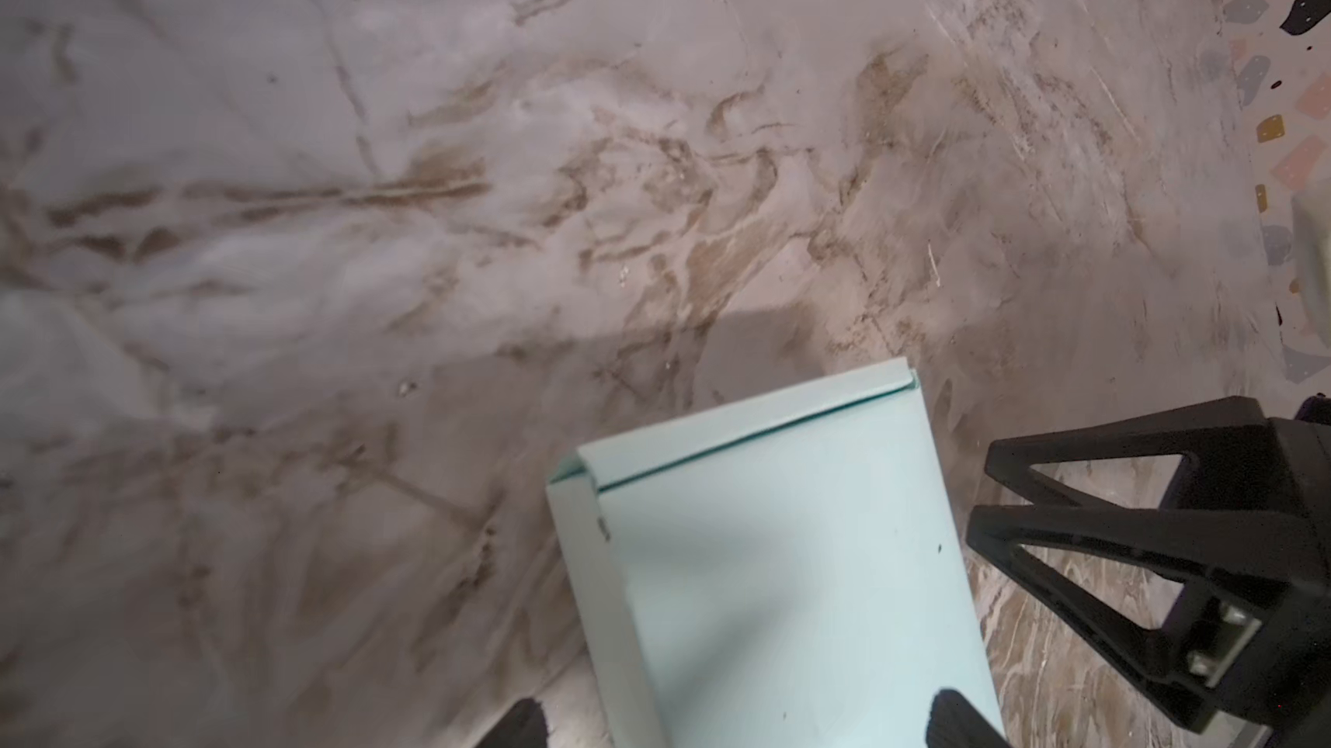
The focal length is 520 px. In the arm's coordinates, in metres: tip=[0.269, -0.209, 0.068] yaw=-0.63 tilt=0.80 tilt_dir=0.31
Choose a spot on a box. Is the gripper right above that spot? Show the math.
Box: at (773, 586)
Where the gripper would land: (689, 706)
Gap right in the image ≈ 0.021 m
Gap up in the image ≈ 0.020 m
Image right, in the arm's axes = (cos(yaw), sin(yaw)) = (cos(-0.63), sin(-0.63)) = (0.808, -0.589)
Image up, in the arm's axes = (-sin(yaw), cos(yaw)) = (0.589, 0.808)
Move = gap right × image right + gap up × image up = 0.021 × (0.808, -0.589) + 0.020 × (0.589, 0.808) = (0.029, 0.004) m
Target = tip + move = (0.269, -0.209) + (0.029, 0.004) = (0.298, -0.205) m
Length of the move = √(0.029² + 0.004²) = 0.029 m
Lined up (within 0.02 m)? 0.029 ≥ 0.02, so no
